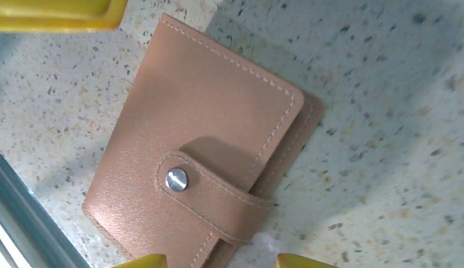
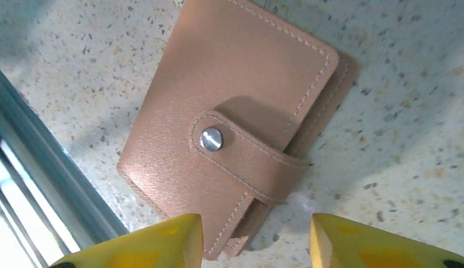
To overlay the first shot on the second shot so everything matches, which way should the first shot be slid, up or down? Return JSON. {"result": "up"}
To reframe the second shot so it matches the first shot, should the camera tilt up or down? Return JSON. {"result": "up"}
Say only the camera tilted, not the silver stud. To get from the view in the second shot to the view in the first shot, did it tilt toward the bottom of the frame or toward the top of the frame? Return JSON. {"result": "toward the top of the frame"}
